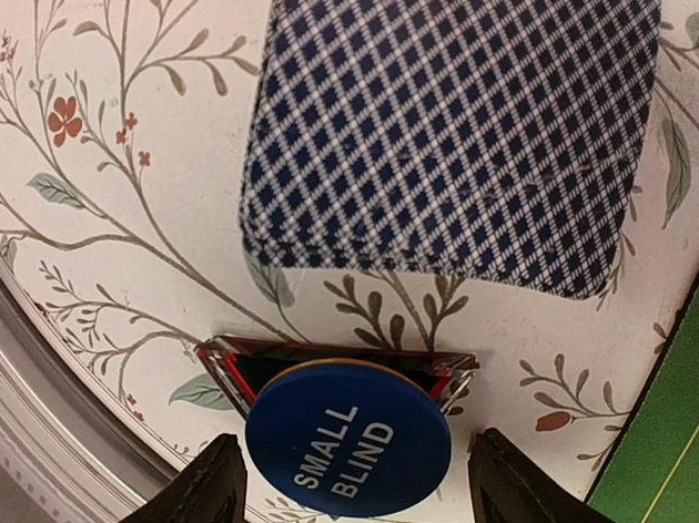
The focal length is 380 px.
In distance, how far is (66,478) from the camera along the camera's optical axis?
5.34 inches

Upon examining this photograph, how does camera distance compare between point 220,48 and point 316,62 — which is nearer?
point 316,62

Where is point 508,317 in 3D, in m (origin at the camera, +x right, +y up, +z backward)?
(0.038, -0.013, -0.083)

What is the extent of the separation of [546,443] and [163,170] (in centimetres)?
12.9

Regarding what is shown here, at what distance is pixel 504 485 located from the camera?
0.070m

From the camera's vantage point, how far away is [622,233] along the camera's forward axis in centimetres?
7.4

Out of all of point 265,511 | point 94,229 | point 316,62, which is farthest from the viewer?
point 265,511

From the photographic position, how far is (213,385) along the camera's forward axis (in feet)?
0.328

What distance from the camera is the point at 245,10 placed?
0.072 meters

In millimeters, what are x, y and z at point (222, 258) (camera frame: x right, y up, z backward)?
(-31, 1, -89)

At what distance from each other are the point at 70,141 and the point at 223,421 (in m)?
0.096

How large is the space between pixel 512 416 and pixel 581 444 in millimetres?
30

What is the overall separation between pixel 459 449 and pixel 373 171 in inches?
3.26

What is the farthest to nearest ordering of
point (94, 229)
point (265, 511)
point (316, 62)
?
1. point (265, 511)
2. point (94, 229)
3. point (316, 62)

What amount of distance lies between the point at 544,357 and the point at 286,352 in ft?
0.213

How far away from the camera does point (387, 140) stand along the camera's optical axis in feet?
0.177

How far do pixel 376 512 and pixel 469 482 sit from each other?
0.030 meters

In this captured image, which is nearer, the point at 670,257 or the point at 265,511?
the point at 670,257

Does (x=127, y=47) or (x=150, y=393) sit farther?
(x=150, y=393)

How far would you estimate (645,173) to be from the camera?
69 mm

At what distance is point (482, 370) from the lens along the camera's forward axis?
88 millimetres

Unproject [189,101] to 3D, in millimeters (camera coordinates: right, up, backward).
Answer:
(-38, 38, -79)

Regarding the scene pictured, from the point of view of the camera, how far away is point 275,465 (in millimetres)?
86
